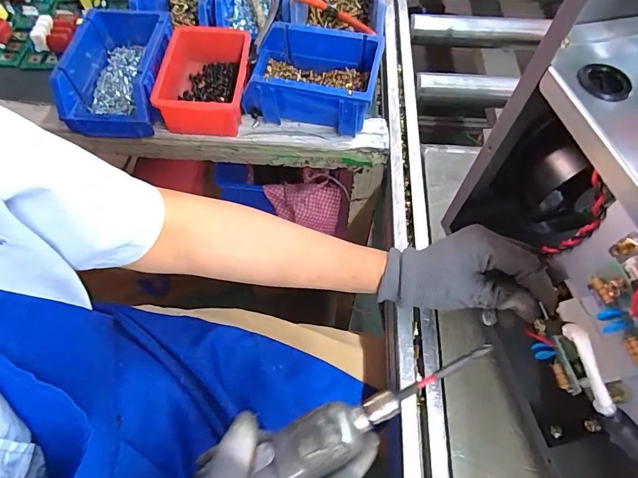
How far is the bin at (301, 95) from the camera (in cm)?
48.7
